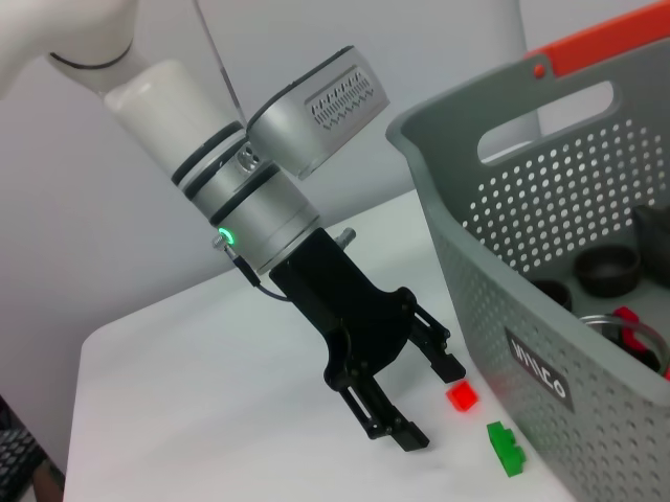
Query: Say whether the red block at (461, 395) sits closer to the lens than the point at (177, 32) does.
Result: Yes
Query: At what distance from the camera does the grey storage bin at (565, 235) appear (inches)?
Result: The grey storage bin at (565, 235) is at a depth of 19.6 inches.
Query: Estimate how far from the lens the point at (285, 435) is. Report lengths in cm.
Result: Measured from the camera, the point at (285, 435) is 48.4 centimeters away.
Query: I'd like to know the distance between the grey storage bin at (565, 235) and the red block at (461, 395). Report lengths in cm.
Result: Straight-line distance, the grey storage bin at (565, 235) to the red block at (461, 395): 15.5 centimeters.
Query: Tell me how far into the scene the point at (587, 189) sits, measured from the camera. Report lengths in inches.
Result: The camera is separated from the point at (587, 189) by 19.2 inches.
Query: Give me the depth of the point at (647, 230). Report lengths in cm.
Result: The estimated depth of the point at (647, 230) from the camera is 47.8 centimeters.
